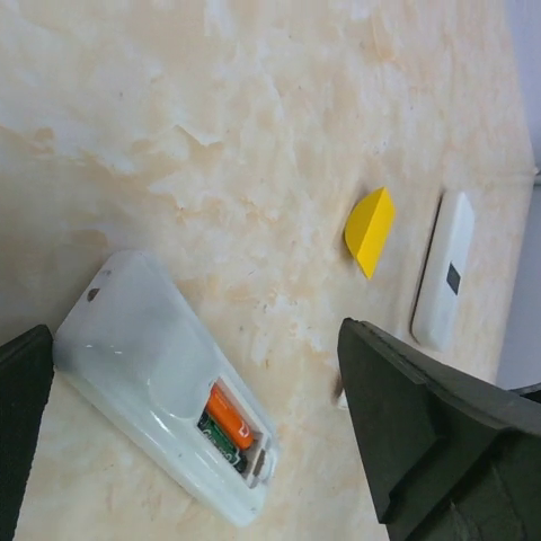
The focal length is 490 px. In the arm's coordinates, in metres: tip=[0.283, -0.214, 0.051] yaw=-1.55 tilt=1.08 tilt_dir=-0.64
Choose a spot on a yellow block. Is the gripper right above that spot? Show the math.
Yellow block: pixel (372, 214)
Going straight down, the gripper lands at: (158, 325)
Error right in the image ≈ 0.174 m
Error up in the image ≈ 0.039 m
Image right, in the arm's axes = (cos(yaw), sin(yaw)) = (cos(-1.55), sin(-1.55)) = (0.021, -1.000)
Image up, in the arm's axes = (-sin(yaw), cos(yaw)) = (1.000, 0.021)
Move = error right × image right + error up × image up = 0.174 × (0.021, -1.000) + 0.039 × (1.000, 0.021) = (0.043, -0.173) m
Target = tip + move = (0.283, -0.214) + (0.043, -0.173) = (0.326, -0.387) m
Distance to move = √(0.043² + (-0.173)²) = 0.178 m
Lined up (within 0.02 m)? 0.178 ≥ 0.02, so no
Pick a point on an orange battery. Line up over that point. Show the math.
Orange battery: pixel (220, 408)
Going straight down, the gripper lands at: (158, 325)
Error right in the image ≈ 0.031 m
Error up in the image ≈ -0.038 m
Image right, in the arm's axes = (cos(yaw), sin(yaw)) = (cos(-1.55), sin(-1.55)) = (0.021, -1.000)
Image up, in the arm's axes = (-sin(yaw), cos(yaw)) = (1.000, 0.021)
Move = error right × image right + error up × image up = 0.031 × (0.021, -1.000) + (-0.038) × (1.000, 0.021) = (-0.037, -0.032) m
Target = tip + move = (0.283, -0.214) + (-0.037, -0.032) = (0.246, -0.246) m
Distance to move = √((-0.037)² + (-0.032)²) = 0.049 m
Already lined up (within 0.02 m)? 0.049 ≥ 0.02, so no
